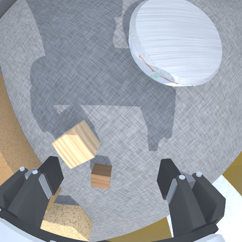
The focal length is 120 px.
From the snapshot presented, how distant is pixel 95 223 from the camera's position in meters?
0.17

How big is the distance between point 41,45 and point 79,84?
0.244 feet

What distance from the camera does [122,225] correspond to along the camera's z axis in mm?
169

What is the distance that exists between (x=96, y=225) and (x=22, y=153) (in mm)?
199

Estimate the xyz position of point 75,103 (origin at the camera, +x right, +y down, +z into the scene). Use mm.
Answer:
(-46, -18, 114)

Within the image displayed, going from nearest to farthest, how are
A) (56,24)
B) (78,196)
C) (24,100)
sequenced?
(56,24), (24,100), (78,196)

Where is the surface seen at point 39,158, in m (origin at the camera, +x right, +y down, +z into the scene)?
(-0.113, 0.051, 0.134)

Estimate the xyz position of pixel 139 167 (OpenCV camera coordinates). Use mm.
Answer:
(21, 55, 130)

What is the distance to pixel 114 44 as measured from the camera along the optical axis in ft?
0.32

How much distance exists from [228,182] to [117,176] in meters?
1.35

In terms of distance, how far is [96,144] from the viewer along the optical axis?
0.11 metres

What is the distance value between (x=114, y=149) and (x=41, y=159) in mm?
106

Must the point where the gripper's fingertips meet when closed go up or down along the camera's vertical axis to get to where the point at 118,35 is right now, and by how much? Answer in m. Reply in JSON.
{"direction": "up", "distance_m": 0.128}

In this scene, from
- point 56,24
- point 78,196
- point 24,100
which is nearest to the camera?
point 56,24

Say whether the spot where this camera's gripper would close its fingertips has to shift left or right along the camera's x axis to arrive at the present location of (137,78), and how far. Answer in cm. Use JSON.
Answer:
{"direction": "right", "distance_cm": 2.7}

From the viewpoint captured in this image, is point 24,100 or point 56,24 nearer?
point 56,24

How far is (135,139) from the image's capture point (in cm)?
12.1

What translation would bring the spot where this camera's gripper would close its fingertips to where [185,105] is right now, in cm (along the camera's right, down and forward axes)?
(7.8, -6.1, 1.4)

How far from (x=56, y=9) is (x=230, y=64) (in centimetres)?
22.8

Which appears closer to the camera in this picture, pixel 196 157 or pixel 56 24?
pixel 56 24

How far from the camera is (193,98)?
4.27 inches

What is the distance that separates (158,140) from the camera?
0.12 metres

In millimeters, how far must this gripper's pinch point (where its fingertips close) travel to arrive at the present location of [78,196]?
102

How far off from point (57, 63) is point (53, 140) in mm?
88

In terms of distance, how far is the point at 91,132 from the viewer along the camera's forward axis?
0.12 meters

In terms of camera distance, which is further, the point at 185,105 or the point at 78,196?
the point at 78,196

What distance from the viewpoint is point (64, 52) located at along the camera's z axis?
100mm
